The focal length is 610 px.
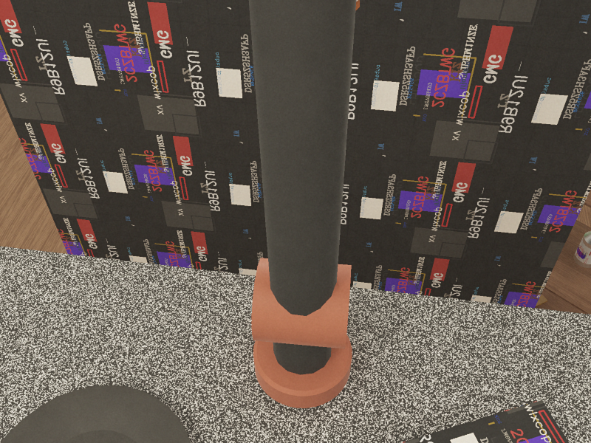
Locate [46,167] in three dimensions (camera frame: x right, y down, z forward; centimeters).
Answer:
(-50.0, -10.7, 122.0)

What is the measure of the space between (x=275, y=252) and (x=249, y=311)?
0.26 metres

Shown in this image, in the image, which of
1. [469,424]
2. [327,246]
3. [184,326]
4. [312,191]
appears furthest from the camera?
[184,326]

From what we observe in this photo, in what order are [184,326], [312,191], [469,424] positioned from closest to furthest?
1. [312,191]
2. [469,424]
3. [184,326]

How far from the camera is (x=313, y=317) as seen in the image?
572 millimetres

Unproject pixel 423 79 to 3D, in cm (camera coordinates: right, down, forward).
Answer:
(20.0, -22.2, 94.7)

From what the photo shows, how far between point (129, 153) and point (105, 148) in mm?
47

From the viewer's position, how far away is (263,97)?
39.5 centimetres

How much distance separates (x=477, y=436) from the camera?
620mm

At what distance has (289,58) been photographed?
14.14 inches

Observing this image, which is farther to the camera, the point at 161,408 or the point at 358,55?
the point at 358,55

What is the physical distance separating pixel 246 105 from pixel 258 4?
0.70m

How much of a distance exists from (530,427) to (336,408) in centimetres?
20.1

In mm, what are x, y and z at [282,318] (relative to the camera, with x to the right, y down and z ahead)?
(-12, 92, 575)

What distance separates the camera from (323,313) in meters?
0.57

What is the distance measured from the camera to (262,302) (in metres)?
0.57

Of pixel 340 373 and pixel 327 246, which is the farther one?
pixel 340 373

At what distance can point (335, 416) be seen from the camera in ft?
2.16

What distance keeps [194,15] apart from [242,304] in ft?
1.50

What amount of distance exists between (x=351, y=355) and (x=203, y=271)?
0.776 ft

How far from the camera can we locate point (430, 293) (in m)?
1.32

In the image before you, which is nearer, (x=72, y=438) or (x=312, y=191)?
(x=312, y=191)

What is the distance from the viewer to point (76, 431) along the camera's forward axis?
25.28 inches
